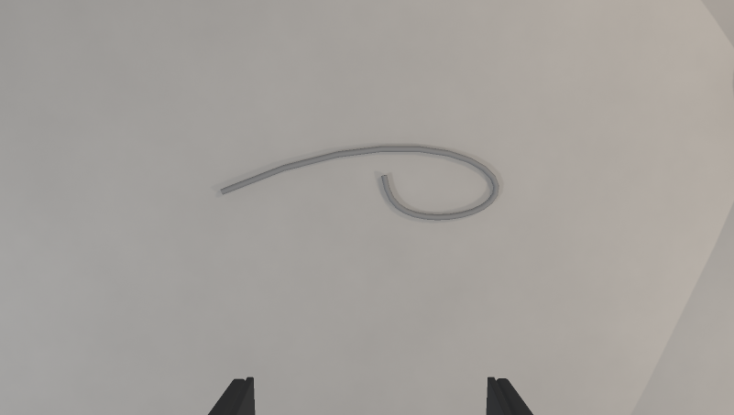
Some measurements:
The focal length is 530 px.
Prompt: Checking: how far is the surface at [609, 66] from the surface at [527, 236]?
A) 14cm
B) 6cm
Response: A)

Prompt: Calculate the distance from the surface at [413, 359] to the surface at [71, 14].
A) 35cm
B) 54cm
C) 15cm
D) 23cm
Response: A)

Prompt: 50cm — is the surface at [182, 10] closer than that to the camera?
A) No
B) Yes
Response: B)

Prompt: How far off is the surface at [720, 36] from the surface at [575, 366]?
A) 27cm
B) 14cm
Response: A)

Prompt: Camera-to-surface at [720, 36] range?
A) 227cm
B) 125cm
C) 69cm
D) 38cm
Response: D)

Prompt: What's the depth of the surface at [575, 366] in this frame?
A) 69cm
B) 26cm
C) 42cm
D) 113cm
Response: C)

